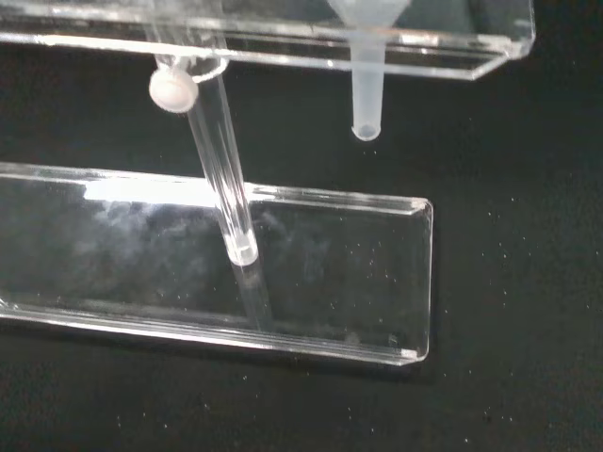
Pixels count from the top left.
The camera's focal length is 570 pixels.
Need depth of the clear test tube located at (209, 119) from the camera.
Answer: Maybe 8.5 in.
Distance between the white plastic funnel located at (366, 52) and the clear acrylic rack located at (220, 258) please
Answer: It comes to 7.5 in.
